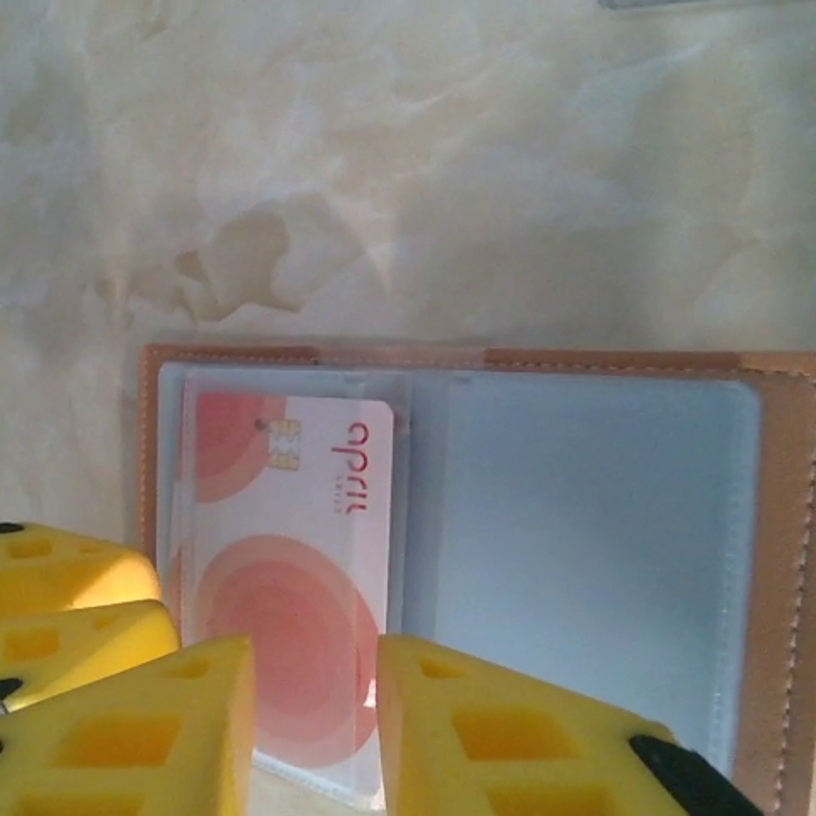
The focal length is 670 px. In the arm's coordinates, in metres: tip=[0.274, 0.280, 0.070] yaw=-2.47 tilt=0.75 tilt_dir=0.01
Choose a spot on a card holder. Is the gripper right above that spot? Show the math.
Card holder: at (621, 519)
Where the gripper would land: (462, 588)
Offset right in the image ≈ 0.029 m
Offset up in the image ≈ 0.016 m
Image right, in the arm's axes = (cos(yaw), sin(yaw)) = (cos(-2.47), sin(-2.47)) = (-0.783, -0.622)
Image up, in the arm's axes = (-sin(yaw), cos(yaw)) = (0.622, -0.783)
Move = offset right × image right + offset up × image up = 0.029 × (-0.783, -0.622) + 0.016 × (0.622, -0.783) = (-0.013, -0.031) m
Target = tip + move = (0.274, 0.280) + (-0.013, -0.031) = (0.261, 0.249) m
Distance to move = √((-0.013)² + (-0.031)²) = 0.034 m
Lined up (within 0.02 m)? 0.034 ≥ 0.02, so no
